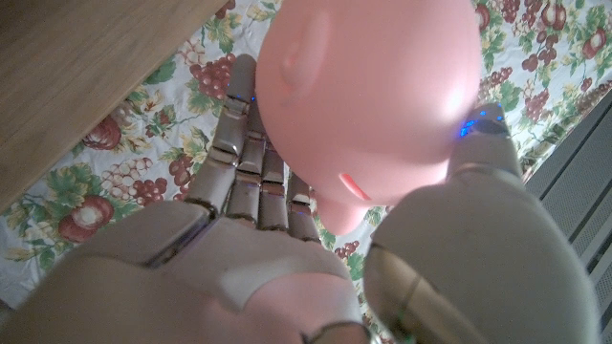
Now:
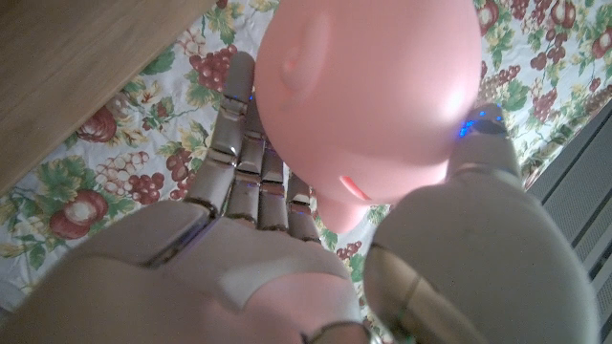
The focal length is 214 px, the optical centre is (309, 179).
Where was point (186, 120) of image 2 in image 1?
[188, 127]
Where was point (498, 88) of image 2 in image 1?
[491, 90]
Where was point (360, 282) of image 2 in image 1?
[358, 280]
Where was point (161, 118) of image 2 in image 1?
[163, 125]
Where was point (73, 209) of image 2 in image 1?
[80, 214]
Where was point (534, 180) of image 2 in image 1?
[527, 178]
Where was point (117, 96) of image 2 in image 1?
[121, 106]
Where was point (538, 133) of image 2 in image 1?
[531, 132]
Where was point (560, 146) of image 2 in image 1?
[553, 145]
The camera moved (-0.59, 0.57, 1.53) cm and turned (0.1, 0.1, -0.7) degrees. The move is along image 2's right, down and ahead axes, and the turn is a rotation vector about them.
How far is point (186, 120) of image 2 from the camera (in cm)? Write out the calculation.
In image 1: (188, 127)
Lens distortion: small
With the camera's turn undone = (188, 127) rotated by (-0.1, -0.1, 0.7) degrees = (188, 126)
Disparity in y = 126 - 120 = 6 px, too small to triangulate
Depth by eye ~ 39.7 cm
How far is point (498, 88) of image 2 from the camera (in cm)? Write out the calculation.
In image 1: (491, 90)
Lens distortion: small, but non-square pixels can throw off triangulation
Depth by eye ~ 55.1 cm
